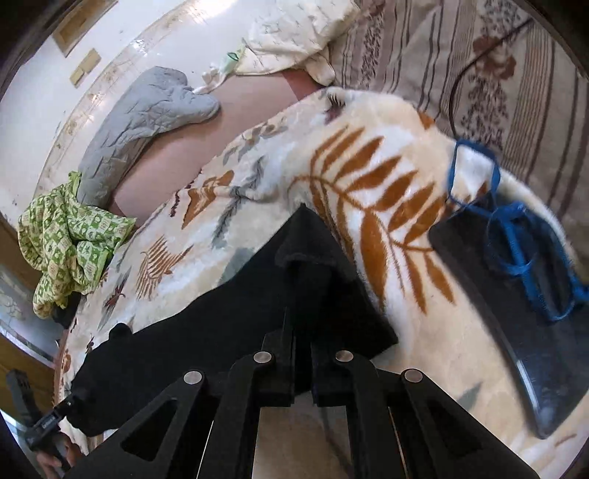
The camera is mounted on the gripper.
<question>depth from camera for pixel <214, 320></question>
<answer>Estimated at 16.9 centimeters.</answer>
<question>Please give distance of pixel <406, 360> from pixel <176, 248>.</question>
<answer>Around 34.4 centimeters, point to point.</answer>
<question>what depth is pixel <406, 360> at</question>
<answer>The depth is 9.8 centimeters.</answer>
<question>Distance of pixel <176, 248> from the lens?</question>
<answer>Roughly 32.4 centimeters from the viewpoint.</answer>
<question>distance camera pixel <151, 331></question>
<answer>19.6 centimeters or so.</answer>
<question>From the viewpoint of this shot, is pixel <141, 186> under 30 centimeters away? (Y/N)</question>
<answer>N.</answer>
